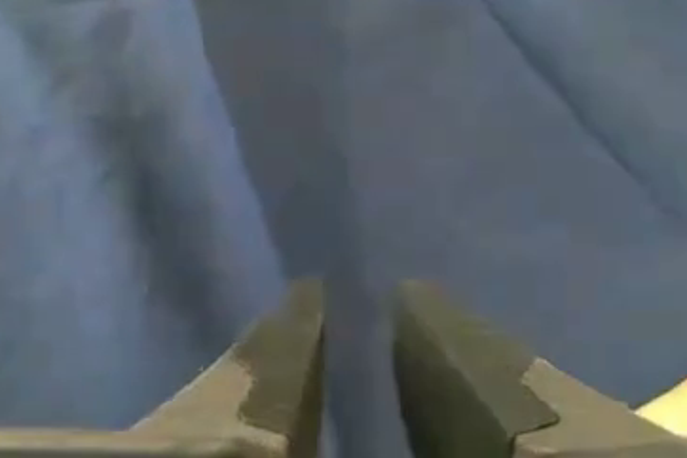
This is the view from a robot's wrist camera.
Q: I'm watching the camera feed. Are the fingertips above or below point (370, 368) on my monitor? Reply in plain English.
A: The fingertips appear above point (370, 368) in the shot.
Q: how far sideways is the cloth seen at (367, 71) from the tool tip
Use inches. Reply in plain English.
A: In the left-right direction, the cloth is displaced from the claw by 0.5 in to the right.
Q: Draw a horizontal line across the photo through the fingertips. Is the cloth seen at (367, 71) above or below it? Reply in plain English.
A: In the photo, the cloth seen at (367, 71) is above the fingertips.
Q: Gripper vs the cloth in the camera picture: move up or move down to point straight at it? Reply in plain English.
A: For the jaws to point directly at the cloth, the camera frame direction is up.
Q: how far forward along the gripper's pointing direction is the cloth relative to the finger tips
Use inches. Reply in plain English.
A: Ignoring sideways offset, the cloth is ahead of the fingertips along the gripper's axis by 4.4 in.
